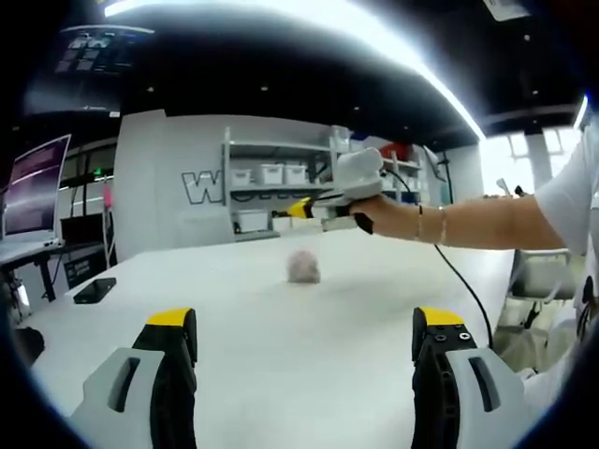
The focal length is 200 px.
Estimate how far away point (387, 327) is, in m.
0.195
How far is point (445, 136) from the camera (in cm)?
383.0
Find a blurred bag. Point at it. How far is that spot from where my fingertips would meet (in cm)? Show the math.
Where the fingertips would meet: at (298, 300), depth ~ 12.4 cm
Blurred bag: at (304, 267), depth ~ 38.8 cm
Ahead = object depth - fingertip depth = 38.8 - 12.4 = 26.4 cm
Right of the fingertips ~ 0.6 cm
Down from the fingertips ~ 3.4 cm
Total distance = sqrt(ahead**2 + right**2 + down**2) = sqrt(26.4**2 + 0.6**2 + 3.4**2) = 26.6 cm
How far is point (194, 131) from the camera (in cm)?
245.5
